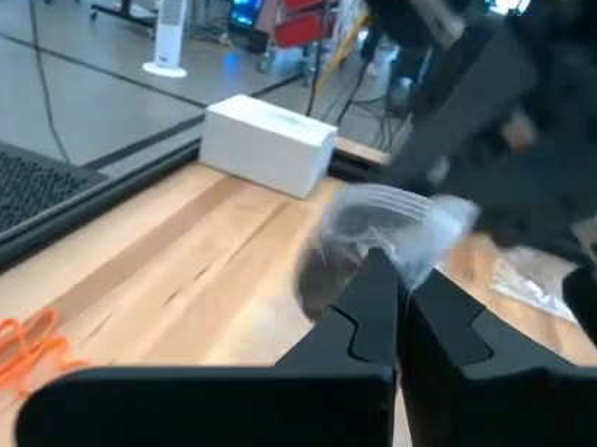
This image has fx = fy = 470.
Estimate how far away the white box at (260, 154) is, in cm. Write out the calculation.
Physical size ≈ 10.7 cm
Endpoints: (252, 179), (277, 108)
Size in pixels = √((277 - 252)² + (179 - 108)²) = 75 px
Depth = focal length × physical size / size in pixels = 470 × 10.7 / 75 = 67.1 cm
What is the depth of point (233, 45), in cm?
416.2
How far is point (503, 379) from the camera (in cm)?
4.8
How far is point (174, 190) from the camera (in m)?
0.565
